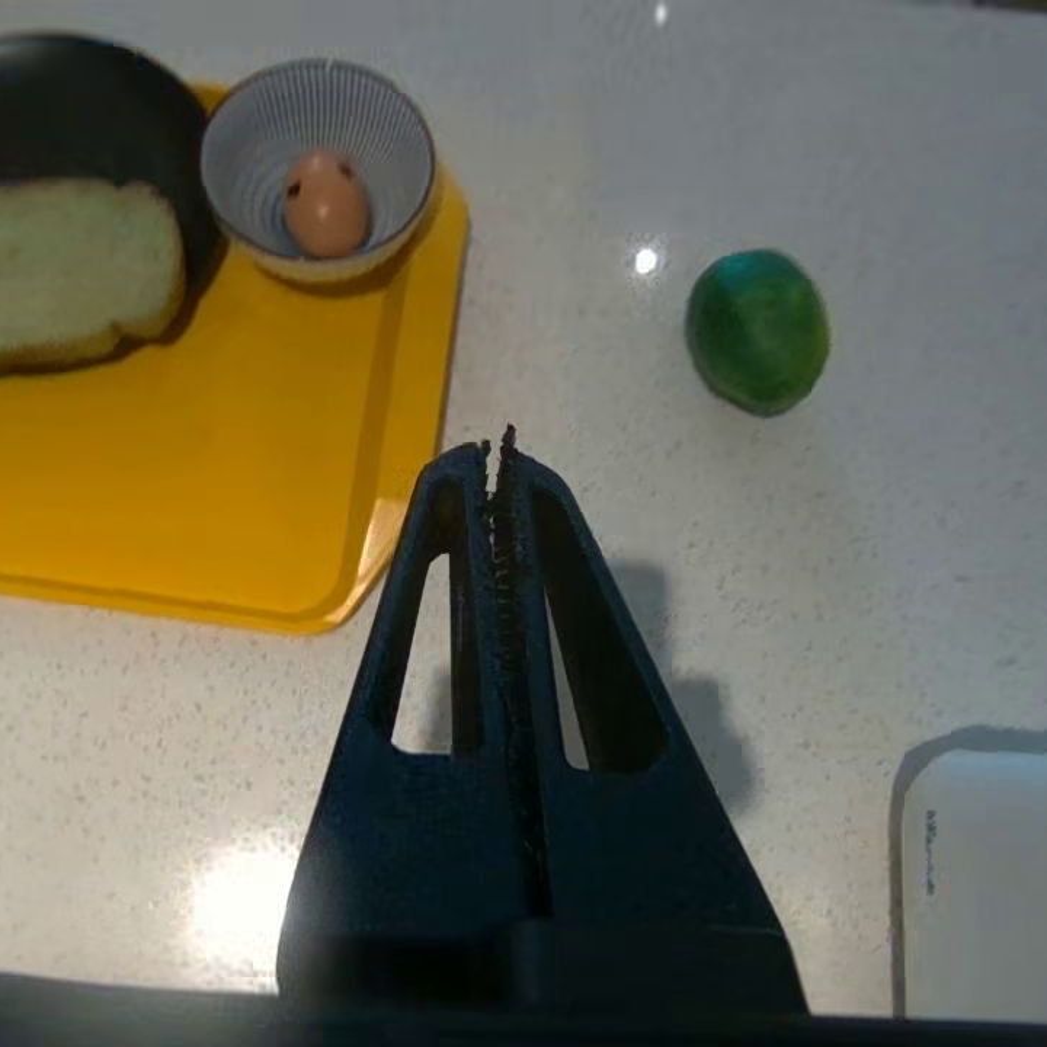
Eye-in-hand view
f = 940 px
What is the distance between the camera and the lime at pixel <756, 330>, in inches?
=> 17.5 inches
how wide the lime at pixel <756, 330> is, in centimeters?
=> 6.7 centimeters
